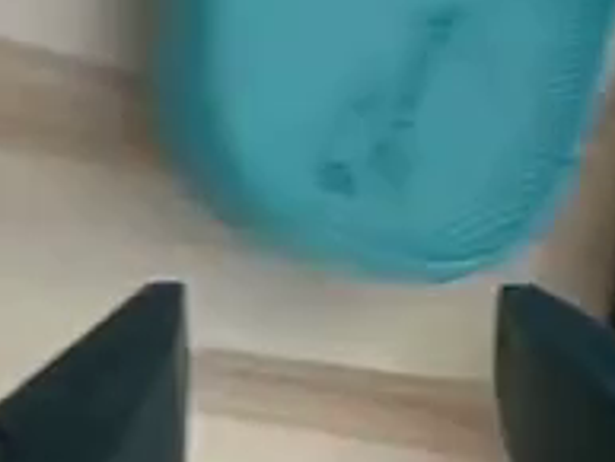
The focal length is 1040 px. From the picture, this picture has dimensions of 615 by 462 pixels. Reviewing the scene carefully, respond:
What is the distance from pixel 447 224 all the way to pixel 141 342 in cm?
10.7

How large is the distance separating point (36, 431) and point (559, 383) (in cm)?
4.3

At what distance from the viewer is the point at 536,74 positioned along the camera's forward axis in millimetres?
196

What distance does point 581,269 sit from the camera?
0.223m

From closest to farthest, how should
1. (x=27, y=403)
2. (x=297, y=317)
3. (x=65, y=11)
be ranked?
(x=27, y=403) → (x=65, y=11) → (x=297, y=317)

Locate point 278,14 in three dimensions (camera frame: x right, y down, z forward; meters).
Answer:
(-0.005, -0.036, 0.171)

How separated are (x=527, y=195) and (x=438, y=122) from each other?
24mm

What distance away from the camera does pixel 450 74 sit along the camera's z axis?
18.8cm

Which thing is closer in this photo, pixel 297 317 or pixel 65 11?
pixel 65 11

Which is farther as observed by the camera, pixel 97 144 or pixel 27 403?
pixel 97 144

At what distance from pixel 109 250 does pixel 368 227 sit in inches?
1.76

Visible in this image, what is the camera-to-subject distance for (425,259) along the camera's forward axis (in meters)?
0.188

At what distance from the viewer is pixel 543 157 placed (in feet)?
0.652

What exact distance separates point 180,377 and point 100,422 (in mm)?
23

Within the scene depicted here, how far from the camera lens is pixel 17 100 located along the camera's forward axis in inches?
6.38

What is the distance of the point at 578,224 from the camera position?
0.725ft

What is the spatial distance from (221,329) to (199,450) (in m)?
0.022

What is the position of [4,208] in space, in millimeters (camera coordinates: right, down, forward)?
(-48, -4, 164)

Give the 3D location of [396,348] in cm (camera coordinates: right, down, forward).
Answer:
(1.7, 2.2, 20.3)

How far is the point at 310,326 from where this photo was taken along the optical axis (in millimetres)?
194

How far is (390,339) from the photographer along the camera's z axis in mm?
202

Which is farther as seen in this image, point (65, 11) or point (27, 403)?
point (65, 11)

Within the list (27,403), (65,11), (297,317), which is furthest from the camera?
(297,317)
